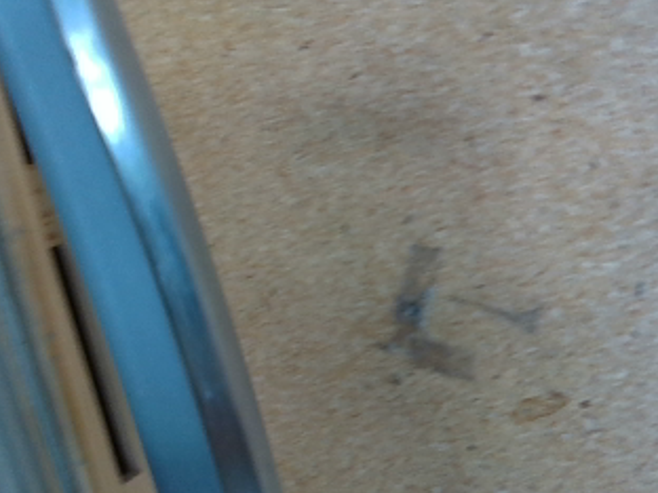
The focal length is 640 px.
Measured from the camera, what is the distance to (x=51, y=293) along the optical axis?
232 millimetres

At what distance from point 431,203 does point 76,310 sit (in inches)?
5.30

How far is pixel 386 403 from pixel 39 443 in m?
0.12

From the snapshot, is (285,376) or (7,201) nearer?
(7,201)

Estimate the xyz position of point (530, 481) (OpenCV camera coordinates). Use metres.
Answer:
(0.066, 0.077, 0.213)

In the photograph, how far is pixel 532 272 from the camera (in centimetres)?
19.5

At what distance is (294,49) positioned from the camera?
220mm

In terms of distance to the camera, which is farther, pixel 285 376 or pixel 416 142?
pixel 285 376

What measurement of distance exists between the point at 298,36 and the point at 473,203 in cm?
8.2

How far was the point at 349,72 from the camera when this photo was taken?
211 millimetres

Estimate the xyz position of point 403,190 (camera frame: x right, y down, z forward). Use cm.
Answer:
(2.5, -1.8, 21.1)

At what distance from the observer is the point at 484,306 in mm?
206

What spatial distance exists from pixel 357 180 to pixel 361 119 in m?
0.02

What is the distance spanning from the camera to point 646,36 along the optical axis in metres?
0.17

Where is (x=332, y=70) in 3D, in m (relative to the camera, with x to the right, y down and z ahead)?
(0.001, -0.059, 0.215)

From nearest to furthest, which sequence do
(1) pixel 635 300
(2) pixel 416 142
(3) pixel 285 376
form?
1. (1) pixel 635 300
2. (2) pixel 416 142
3. (3) pixel 285 376

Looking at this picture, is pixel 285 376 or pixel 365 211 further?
pixel 285 376

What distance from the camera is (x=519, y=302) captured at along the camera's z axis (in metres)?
0.20

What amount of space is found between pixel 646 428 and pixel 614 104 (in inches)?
3.71

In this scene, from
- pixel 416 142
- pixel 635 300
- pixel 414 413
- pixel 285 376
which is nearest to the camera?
pixel 635 300

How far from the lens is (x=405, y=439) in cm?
23.5

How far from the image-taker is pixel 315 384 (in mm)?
251

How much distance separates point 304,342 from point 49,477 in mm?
99
